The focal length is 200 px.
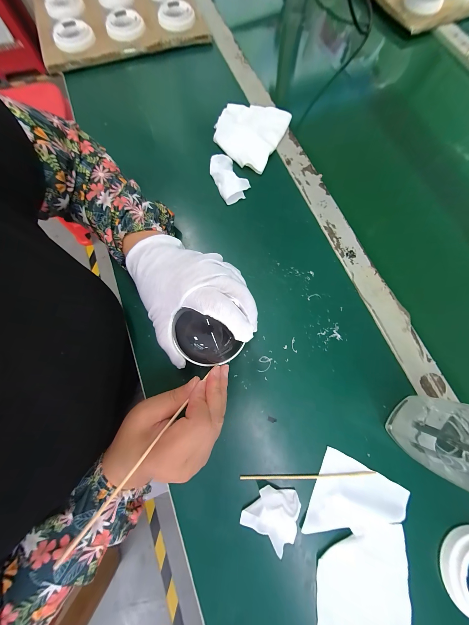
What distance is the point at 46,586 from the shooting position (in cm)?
16.7

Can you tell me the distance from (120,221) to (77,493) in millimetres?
255

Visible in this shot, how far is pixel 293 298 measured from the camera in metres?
0.265

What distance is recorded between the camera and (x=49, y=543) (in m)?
0.171

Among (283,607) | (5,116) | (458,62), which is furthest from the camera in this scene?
(458,62)

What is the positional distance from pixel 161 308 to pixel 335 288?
8.82 inches

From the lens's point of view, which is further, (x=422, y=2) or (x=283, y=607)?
(x=422, y=2)

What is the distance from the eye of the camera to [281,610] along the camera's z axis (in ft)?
0.626

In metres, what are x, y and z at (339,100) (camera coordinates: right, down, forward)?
(0.424, -0.859, 0.797)

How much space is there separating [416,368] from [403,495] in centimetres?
13.7

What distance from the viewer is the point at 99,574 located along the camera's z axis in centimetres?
72.1

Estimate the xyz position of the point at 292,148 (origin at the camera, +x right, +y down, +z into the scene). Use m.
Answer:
(0.098, -0.276, 0.333)

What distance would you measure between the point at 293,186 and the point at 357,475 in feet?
1.281

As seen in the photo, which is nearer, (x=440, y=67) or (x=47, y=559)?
(x=47, y=559)

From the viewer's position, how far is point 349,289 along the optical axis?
269 millimetres

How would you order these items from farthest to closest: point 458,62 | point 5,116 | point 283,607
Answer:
1. point 458,62
2. point 283,607
3. point 5,116

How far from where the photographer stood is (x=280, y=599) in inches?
7.49

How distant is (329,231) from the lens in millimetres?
292

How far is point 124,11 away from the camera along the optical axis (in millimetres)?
388

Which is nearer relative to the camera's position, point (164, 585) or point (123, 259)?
point (123, 259)

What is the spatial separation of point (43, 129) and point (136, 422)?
28.9cm

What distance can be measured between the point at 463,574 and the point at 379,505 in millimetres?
85

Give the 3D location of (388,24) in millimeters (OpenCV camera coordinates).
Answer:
(385, -719, 491)
